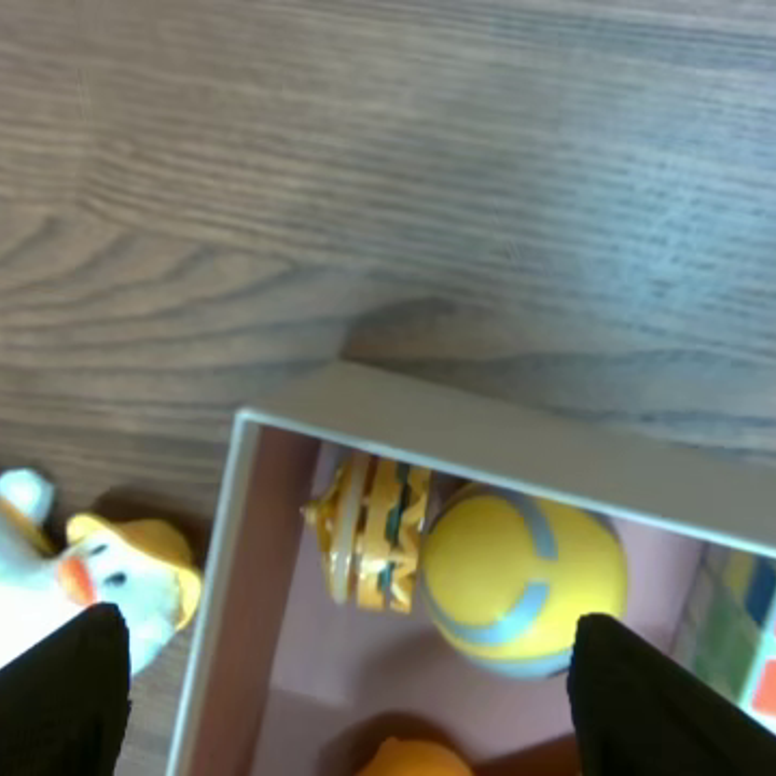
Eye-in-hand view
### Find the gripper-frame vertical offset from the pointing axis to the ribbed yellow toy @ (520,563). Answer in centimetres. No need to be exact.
5 cm down

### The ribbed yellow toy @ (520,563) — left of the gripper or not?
nope

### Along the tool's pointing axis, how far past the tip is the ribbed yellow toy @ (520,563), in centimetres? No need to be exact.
7 cm

